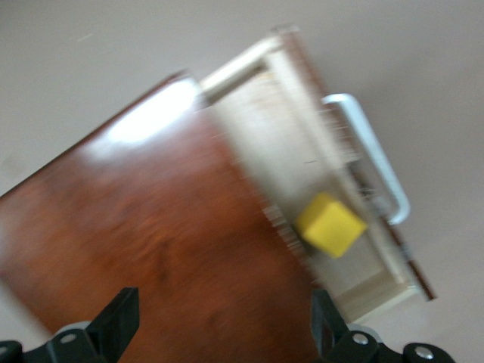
the yellow block how wide
I need it in centimeters.
=> 7
